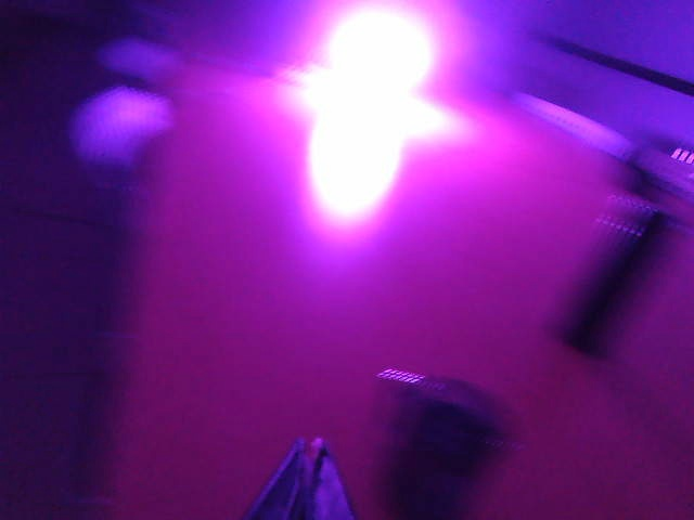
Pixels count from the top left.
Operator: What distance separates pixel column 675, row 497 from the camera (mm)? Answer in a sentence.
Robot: Pixel column 675, row 497 has a depth from the camera of 475 mm.
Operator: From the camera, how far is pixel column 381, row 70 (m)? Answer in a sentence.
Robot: In this image, the depth of pixel column 381, row 70 is roughly 1.928 m.
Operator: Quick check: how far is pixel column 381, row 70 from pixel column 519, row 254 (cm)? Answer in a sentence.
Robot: Pixel column 381, row 70 and pixel column 519, row 254 sit about 130.6 cm from each other.
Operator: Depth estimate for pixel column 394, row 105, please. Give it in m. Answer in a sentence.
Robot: The camera sees pixel column 394, row 105 at a depth of 1.582 m.
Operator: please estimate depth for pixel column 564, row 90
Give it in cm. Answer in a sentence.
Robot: Pixel column 564, row 90 has a depth from the camera of 270.9 cm.
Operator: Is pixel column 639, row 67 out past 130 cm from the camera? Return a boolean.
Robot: true
